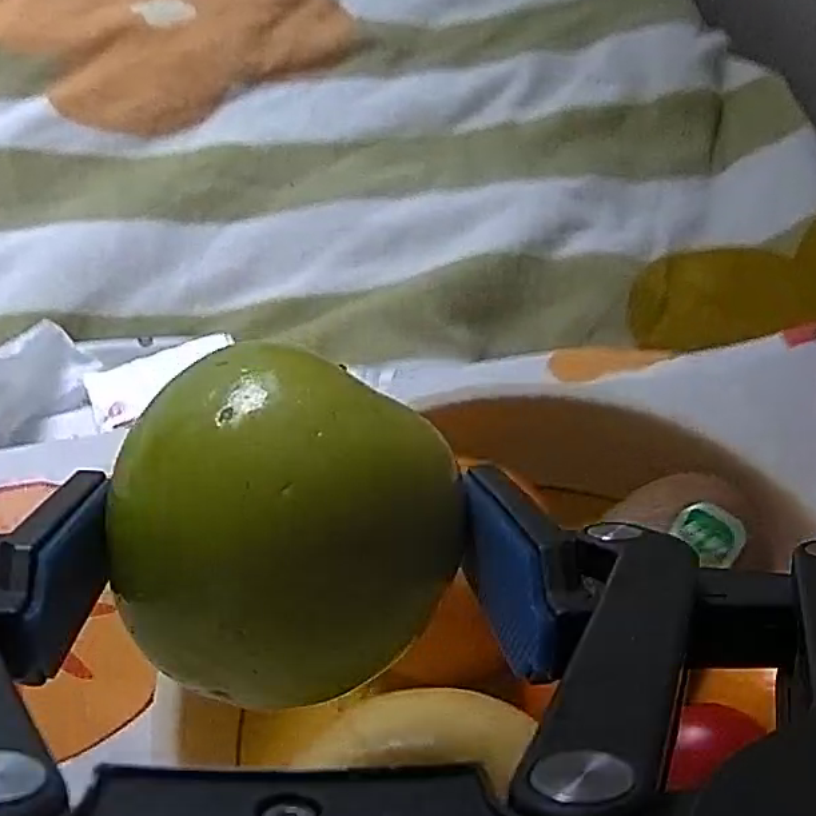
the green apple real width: 1.9 inches
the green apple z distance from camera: 4.7 inches
